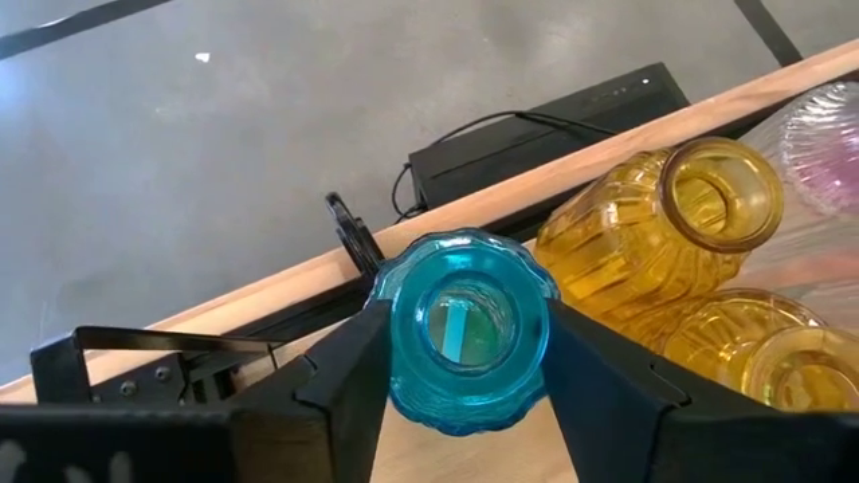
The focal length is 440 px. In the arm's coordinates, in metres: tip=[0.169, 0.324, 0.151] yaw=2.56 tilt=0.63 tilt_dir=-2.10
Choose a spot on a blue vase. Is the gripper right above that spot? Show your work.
Blue vase: at (466, 286)
Where the gripper would land: (472, 321)
Offset right in the image: about -0.001 m
Offset up in the image: about 0.007 m
Image right, in the arm's axes = (cos(yaw), sin(yaw)) = (cos(2.56), sin(2.56)) = (-0.836, 0.549)
Image up, in the arm's axes = (-sin(yaw), cos(yaw)) = (-0.549, -0.836)
Move = offset right * image right + offset up * image up = -0.001 * (-0.836, 0.549) + 0.007 * (-0.549, -0.836) = (-0.003, -0.006) m
New position = tip + move = (0.169, 0.324) + (-0.003, -0.006) = (0.166, 0.318) m
Distance to move = sqrt((-0.003)^2 + (-0.006)^2) = 0.007 m
Lined up (within 0.02 m)? 0.007 < 0.02, so yes
